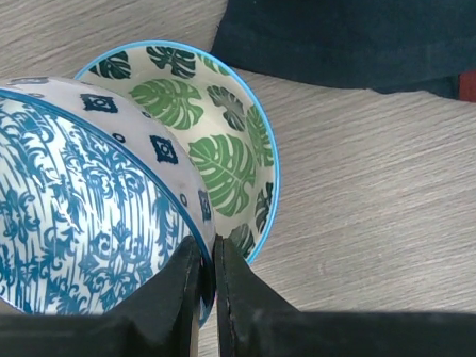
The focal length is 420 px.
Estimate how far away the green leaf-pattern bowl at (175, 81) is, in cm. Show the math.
Actual span ≈ 9.6 cm
Edge pixels: (127, 45), (276, 206)
Span in the image = √((276 − 127)² + (206 − 45)²) = 219 px
Distance = focal length × actual span ÷ span in the image = 420 × 9.6 ÷ 219 = 18.4 cm
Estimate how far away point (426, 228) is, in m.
0.269
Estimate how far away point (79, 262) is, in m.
0.181
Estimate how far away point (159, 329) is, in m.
0.068
